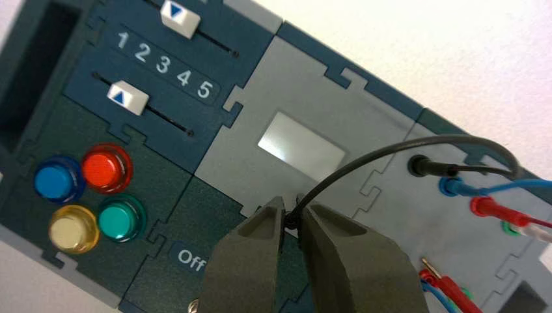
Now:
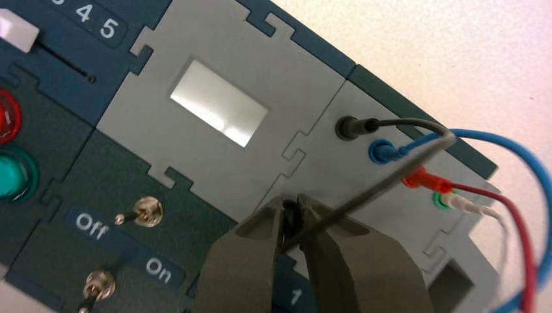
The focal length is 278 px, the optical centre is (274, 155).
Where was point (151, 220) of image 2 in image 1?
hidden
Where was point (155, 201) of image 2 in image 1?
hidden
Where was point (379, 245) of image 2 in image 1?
on the gripper
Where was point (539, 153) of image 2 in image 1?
out of view
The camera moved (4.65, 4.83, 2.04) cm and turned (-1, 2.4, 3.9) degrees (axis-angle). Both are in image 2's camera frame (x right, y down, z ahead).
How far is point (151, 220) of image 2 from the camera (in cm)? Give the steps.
Match in image 1: hidden, so can't triangulate
Estimated depth ≈ 16.0 cm
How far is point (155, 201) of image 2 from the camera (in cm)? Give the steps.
Match in image 1: hidden, so can't triangulate
Estimated depth ≈ 15.9 cm
